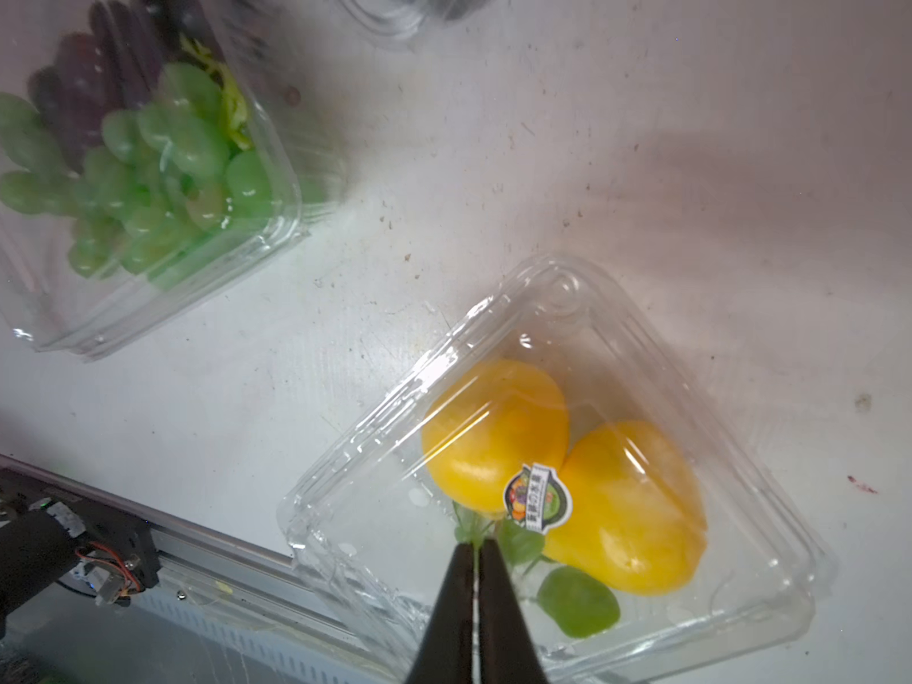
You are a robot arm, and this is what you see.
Please check if the fingers are aligned to the round sticker at x=537, y=496 within 0.5 inches. Answer yes or no.
No.
How far ahead of your fingertips is the round sticker at x=537, y=496, counting only the way the gripper faces? Reply in plain English.
I'd say 1.5 inches.
